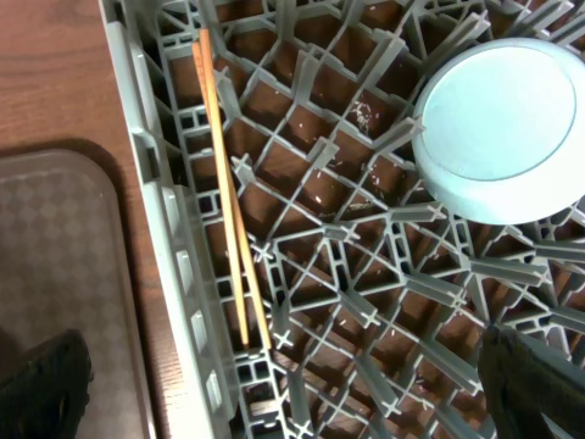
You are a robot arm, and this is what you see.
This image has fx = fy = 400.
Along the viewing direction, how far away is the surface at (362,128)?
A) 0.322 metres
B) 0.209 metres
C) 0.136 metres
A
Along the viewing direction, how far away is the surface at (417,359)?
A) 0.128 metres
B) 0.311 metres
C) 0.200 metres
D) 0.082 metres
B
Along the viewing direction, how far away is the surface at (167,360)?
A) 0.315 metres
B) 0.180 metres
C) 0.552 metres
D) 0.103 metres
A
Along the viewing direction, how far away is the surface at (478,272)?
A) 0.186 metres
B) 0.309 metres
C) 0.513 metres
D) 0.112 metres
B
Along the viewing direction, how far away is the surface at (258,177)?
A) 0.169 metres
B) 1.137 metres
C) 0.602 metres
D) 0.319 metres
D
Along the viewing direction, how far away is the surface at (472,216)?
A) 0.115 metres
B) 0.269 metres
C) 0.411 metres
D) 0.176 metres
B
